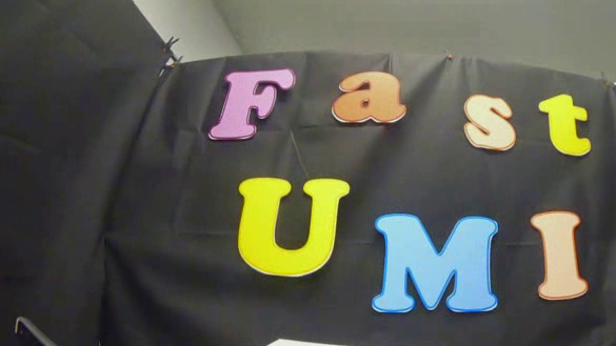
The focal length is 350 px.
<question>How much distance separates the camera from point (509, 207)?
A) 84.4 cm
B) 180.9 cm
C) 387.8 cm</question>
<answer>A</answer>
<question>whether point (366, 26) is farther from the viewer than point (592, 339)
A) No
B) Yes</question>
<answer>B</answer>
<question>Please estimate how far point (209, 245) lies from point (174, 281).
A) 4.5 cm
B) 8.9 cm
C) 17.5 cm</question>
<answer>C</answer>
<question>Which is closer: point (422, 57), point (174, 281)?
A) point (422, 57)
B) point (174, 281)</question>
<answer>B</answer>
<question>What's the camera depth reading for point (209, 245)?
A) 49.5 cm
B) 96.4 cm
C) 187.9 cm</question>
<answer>B</answer>
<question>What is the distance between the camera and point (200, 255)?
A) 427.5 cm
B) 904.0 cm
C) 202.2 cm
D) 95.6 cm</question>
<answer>D</answer>
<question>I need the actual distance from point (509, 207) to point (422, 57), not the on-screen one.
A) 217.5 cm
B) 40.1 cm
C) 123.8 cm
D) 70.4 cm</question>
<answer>D</answer>
